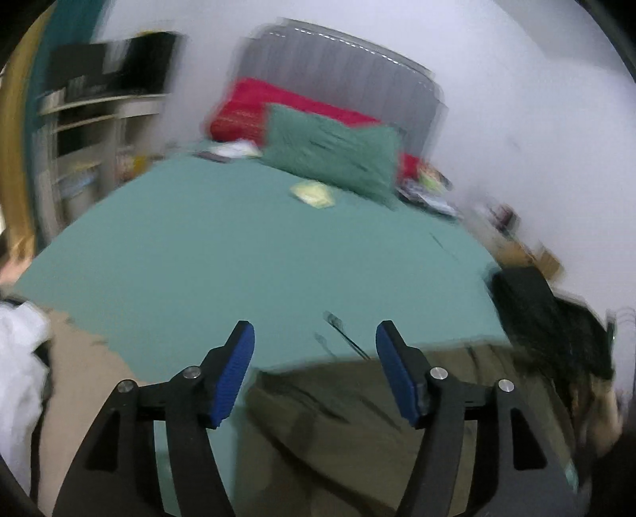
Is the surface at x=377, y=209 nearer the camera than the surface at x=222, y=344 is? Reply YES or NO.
NO
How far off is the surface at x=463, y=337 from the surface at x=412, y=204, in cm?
84.2cm
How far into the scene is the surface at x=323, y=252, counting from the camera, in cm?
55.1cm
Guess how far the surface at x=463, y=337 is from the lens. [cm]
44.7cm
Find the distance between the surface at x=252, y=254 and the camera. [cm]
46.9cm
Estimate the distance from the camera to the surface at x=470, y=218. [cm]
187.8cm
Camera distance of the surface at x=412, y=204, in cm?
114.1cm
